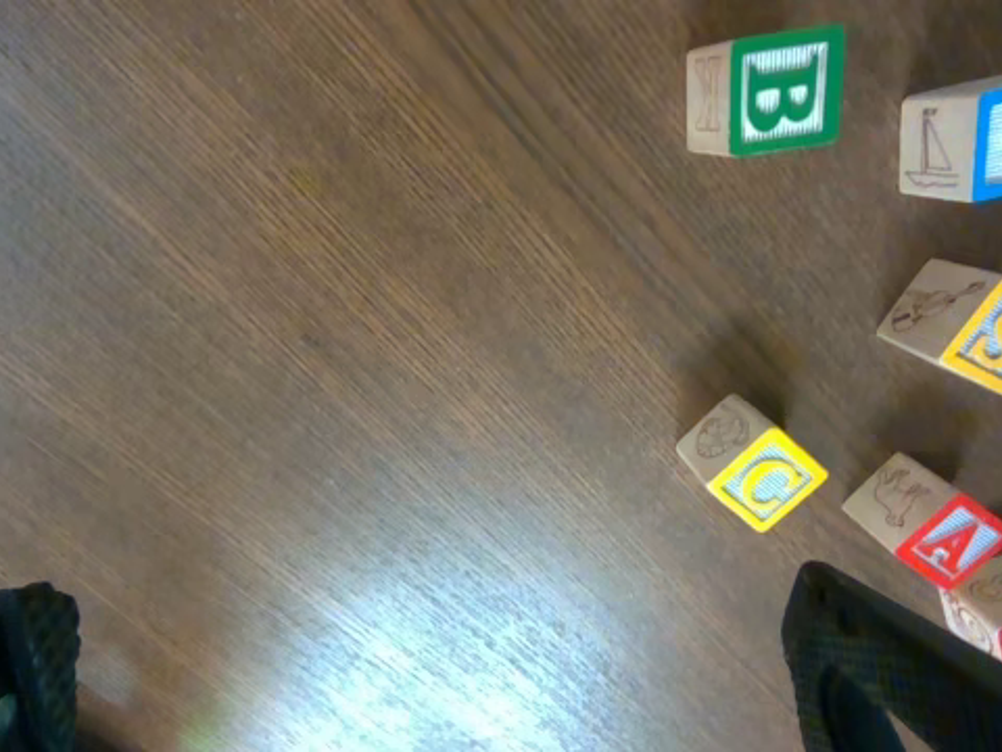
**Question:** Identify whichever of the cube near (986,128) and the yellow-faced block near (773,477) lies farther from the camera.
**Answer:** The yellow-faced block sits farther back.

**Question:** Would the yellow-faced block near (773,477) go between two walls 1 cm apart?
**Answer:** nope

